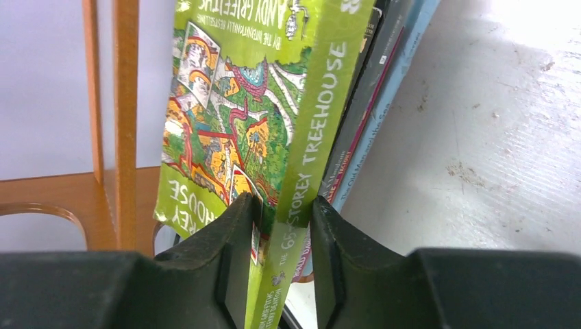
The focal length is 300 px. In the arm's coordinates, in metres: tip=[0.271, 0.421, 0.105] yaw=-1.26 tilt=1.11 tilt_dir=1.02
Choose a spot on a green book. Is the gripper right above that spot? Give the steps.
Green book: at (274, 103)
Spot straight below the gripper: (393, 179)
Gap right in the image ≈ 0.023 m (as if seen from straight overhead; perspective puts the point's pixel left of the landing spot)
Gap up in the image ≈ 0.045 m
Image right, in the arm's axes = (cos(yaw), sin(yaw)) = (cos(-1.26), sin(-1.26)) = (0.306, -0.952)
Image up, in the arm's axes = (-sin(yaw), cos(yaw)) = (0.952, 0.306)
Move = gap right · image right + gap up · image up = 0.023 · (0.306, -0.952) + 0.045 · (0.952, 0.306) = (0.050, -0.008) m
Target = tip + move = (0.271, 0.421) + (0.050, -0.008) = (0.321, 0.413) m
Distance to move = √(0.050² + (-0.008)²) = 0.051 m
Lined up (within 0.02 m)? 0.051 ≥ 0.02, so no
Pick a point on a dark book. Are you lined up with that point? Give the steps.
Dark book: at (366, 90)
Spot straight below the gripper: (393, 179)
Gap right in the image ≈ 0.023 m (as if seen from straight overhead; perspective puts the point's pixel left of the landing spot)
Gap up in the image ≈ 0.055 m
Image right, in the arm's axes = (cos(yaw), sin(yaw)) = (cos(-1.26), sin(-1.26)) = (0.306, -0.952)
Image up, in the arm's axes = (-sin(yaw), cos(yaw)) = (0.952, 0.306)
Move = gap right · image right + gap up · image up = 0.023 · (0.306, -0.952) + 0.055 · (0.952, 0.306) = (0.059, -0.005) m
Target = tip + move = (0.271, 0.421) + (0.059, -0.005) = (0.330, 0.416) m
Distance to move = √(0.059² + (-0.005)²) = 0.059 m
Lined up (within 0.02 m)? 0.059 ≥ 0.02, so no
